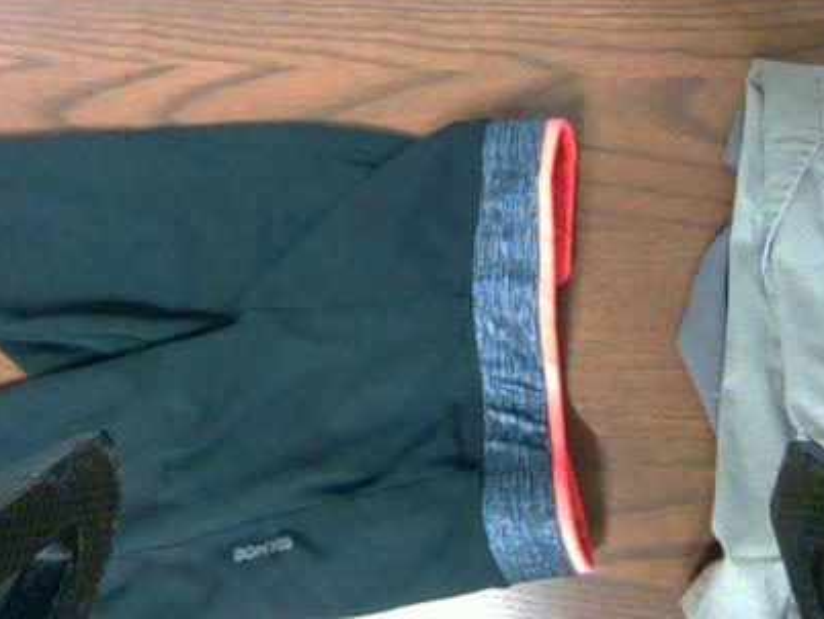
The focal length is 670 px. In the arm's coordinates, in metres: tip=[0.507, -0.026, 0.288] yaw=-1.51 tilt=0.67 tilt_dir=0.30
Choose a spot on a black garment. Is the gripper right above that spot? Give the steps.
Black garment: pixel (263, 283)
Where the gripper would land: (542, 421)
Gap right in the picture ≈ -0.175 m
Gap up in the picture ≈ 0.083 m
Picture right, in the arm's axes = (cos(yaw), sin(yaw)) = (cos(-1.51), sin(-1.51)) = (0.061, -0.998)
Picture up, in the arm's axes = (-sin(yaw), cos(yaw)) = (0.998, 0.061)
Move = gap right × picture right + gap up × picture up = -0.175 × (0.061, -0.998) + 0.083 × (0.998, 0.061) = (0.072, 0.180) m
Goal = tip + move = (0.507, -0.026) + (0.072, 0.180) = (0.579, 0.154) m
Length of the move = √(0.072² + 0.180²) = 0.194 m
Lined up (within 0.02 m)? 0.194 ≥ 0.02, so no
